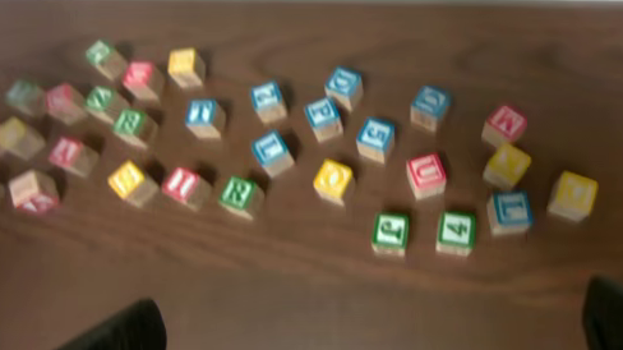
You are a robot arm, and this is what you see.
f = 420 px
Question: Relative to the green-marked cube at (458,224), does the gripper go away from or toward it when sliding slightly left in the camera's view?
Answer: away from

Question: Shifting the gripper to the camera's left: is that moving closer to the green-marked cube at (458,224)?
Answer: no

